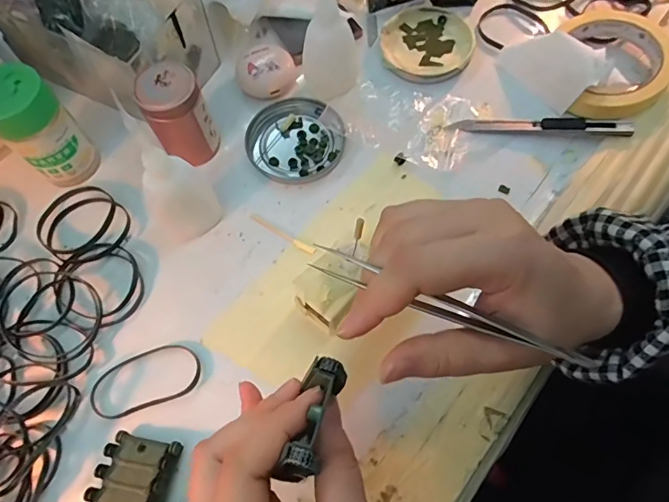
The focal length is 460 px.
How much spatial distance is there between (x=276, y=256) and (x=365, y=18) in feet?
0.82

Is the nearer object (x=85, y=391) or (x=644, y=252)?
(x=644, y=252)

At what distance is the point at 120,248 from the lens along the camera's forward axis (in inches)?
13.86

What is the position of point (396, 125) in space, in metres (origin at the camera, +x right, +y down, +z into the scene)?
(0.052, -0.101, 0.388)

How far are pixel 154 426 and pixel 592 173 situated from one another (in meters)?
0.36

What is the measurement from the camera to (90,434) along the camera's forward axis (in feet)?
0.97

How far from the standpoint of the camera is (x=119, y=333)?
0.33 metres

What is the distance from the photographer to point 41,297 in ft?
1.11

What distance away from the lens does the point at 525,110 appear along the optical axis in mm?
405

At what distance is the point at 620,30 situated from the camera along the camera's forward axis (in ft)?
1.32

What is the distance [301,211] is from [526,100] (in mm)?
216

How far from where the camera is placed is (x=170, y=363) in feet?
1.03

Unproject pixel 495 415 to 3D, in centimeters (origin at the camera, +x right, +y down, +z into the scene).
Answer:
(10.4, 10.6, 28.6)

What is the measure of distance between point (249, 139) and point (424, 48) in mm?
179

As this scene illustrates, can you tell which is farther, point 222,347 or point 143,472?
point 222,347

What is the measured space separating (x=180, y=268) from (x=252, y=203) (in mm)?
74

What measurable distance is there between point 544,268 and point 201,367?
0.746 ft

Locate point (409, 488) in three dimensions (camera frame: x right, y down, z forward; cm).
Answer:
(4.6, 14.6, 27.1)

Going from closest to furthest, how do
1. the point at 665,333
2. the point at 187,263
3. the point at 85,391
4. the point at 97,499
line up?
the point at 665,333, the point at 97,499, the point at 85,391, the point at 187,263

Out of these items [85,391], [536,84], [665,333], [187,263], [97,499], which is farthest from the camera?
[536,84]

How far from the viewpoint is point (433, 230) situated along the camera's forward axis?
0.652ft

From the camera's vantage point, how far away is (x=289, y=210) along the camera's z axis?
0.36 m

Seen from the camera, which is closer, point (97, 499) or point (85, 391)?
point (97, 499)
